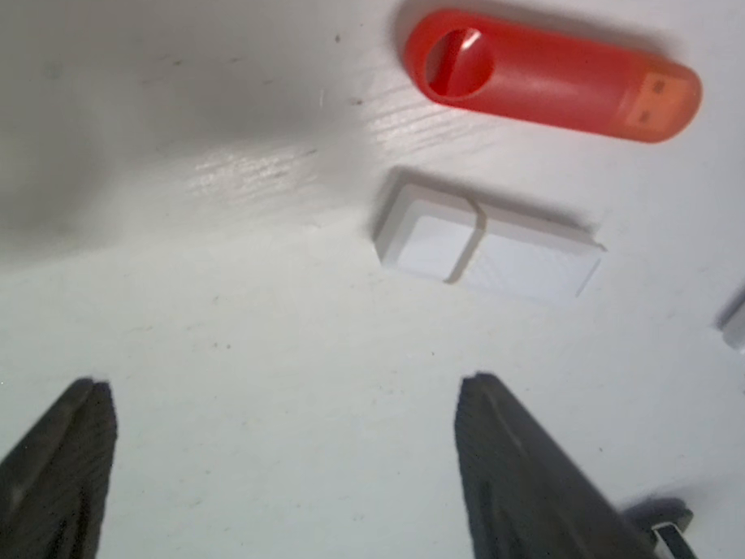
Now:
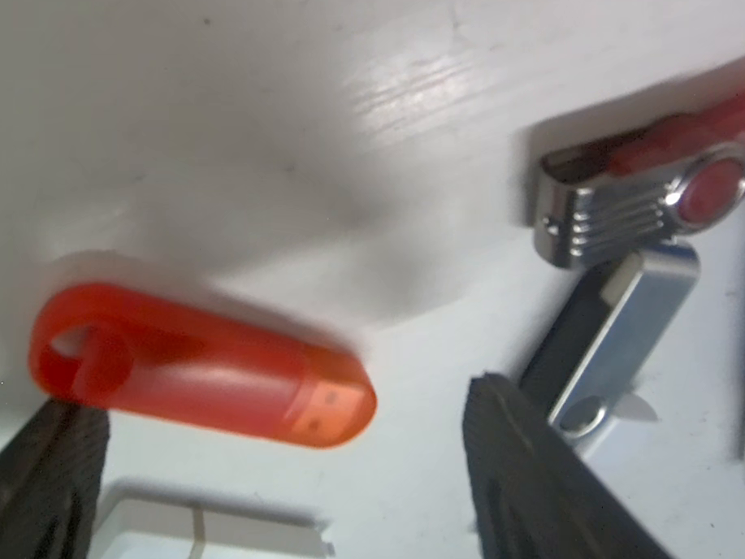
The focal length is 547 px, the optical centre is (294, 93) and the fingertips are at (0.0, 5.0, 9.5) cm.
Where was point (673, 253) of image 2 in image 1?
out of view
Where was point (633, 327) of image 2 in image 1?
out of view
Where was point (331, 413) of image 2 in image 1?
[660, 103]
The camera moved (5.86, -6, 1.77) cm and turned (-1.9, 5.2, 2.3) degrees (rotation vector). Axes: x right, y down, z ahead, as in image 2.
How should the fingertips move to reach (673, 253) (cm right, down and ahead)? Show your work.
In image 1: out of view, so can't triangulate
Depth by eye ≈ 10.5 cm
Right of the camera ≈ 7.3 cm
Down from the camera ≈ 2.9 cm
From the fingertips = (right, down, depth) - fingertips = (7.3, 2.9, 10.5) - (0.0, 5.0, 9.5) = (7.3, -2.1, 1.0) cm
Between the fingers? no
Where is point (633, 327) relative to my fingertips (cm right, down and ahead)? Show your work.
In image 1: out of view, so can't triangulate
Depth by eye ≈ 10.8 cm
Right of the camera ≈ 6.7 cm
Down from the camera ≈ 4.4 cm
From the fingertips = (right, down, depth) - fingertips = (6.7, 4.4, 10.8) - (0.0, 5.0, 9.5) = (6.7, -0.6, 1.3) cm
Between the fingers? no
